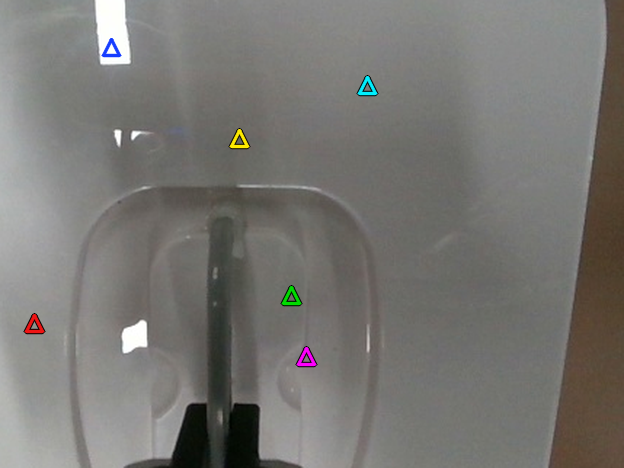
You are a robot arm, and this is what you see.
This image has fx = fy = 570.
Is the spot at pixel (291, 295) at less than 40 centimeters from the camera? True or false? true
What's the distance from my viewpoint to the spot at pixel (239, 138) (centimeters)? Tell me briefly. Estimated at 18 centimeters.
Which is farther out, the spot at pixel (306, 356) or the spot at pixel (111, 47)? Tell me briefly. the spot at pixel (306, 356)
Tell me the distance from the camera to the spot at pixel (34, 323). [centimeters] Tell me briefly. 18 centimeters from the camera.
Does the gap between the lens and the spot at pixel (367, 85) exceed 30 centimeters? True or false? false
